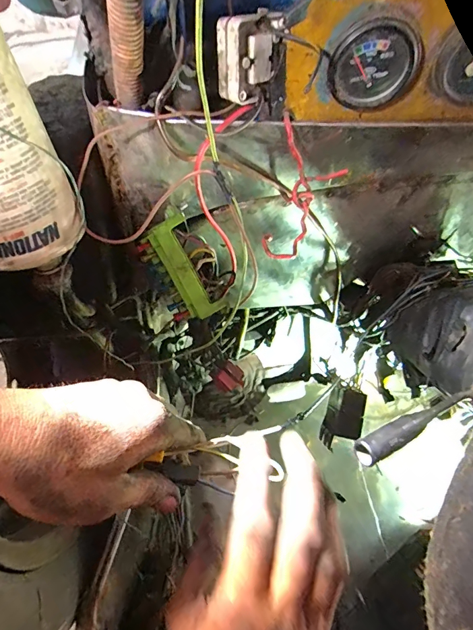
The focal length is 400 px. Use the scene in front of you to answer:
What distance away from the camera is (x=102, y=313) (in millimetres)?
477

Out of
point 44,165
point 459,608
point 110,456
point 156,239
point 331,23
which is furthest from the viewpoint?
point 156,239

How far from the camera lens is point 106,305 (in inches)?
18.62

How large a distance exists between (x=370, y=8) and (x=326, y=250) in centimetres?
23.9

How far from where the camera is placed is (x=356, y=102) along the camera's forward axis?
0.274 metres

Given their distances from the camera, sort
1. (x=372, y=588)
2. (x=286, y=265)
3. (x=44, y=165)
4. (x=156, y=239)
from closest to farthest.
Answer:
(x=44, y=165) < (x=156, y=239) < (x=286, y=265) < (x=372, y=588)

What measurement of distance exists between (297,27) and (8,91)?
0.177 meters

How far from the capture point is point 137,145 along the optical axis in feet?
1.027

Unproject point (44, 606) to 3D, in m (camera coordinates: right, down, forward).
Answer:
(-0.215, 0.325, 0.444)

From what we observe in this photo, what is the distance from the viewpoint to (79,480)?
200 millimetres

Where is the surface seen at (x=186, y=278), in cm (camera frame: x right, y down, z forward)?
(-4.3, -3.2, 34.3)

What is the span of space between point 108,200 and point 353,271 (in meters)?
0.293

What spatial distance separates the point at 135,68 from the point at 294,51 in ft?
0.339

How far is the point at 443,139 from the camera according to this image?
312 millimetres

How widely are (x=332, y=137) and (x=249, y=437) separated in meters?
0.230

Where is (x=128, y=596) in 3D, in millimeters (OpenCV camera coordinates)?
(-168, 437, 617)

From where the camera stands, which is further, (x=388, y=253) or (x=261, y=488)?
(x=388, y=253)

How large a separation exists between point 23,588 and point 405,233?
562mm

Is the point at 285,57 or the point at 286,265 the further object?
the point at 286,265

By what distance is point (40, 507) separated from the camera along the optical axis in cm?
19.4

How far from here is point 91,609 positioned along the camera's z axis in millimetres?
512

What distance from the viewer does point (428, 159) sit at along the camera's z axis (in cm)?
33.4

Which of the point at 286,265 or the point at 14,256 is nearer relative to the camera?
the point at 14,256
